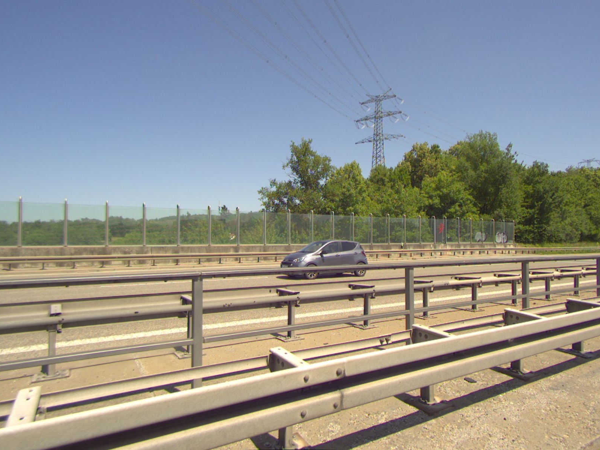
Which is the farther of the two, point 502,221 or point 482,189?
point 482,189

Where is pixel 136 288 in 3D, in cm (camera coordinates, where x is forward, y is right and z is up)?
(1094, -489, -183)

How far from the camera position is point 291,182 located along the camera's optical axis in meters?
54.7

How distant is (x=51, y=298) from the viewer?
8862mm

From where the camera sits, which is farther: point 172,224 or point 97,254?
point 172,224

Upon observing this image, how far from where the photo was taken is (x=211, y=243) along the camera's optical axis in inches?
947

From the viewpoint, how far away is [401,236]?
3354cm

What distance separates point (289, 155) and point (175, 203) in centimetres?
3489

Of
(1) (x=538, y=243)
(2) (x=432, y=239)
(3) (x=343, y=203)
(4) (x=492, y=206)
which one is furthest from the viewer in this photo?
(1) (x=538, y=243)

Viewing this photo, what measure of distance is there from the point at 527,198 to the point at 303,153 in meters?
31.3

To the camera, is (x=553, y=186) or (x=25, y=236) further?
(x=553, y=186)

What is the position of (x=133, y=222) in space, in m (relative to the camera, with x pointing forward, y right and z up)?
(21.59, -9.82, 0.13)

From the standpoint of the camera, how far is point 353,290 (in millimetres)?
5362

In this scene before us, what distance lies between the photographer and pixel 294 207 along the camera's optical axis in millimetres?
53255

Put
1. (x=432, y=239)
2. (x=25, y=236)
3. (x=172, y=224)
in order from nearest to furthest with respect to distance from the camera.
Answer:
(x=25, y=236), (x=172, y=224), (x=432, y=239)

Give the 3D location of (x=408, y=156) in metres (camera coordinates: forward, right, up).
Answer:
(54.90, 16.04, 9.66)

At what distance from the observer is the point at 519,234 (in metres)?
49.6

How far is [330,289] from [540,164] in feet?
189

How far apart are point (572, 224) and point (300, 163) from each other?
147 ft

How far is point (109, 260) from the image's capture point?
20865mm

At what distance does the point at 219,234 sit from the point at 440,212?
83.2 ft

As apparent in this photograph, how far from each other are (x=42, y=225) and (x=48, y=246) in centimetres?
112

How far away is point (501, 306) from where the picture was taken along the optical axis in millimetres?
7123
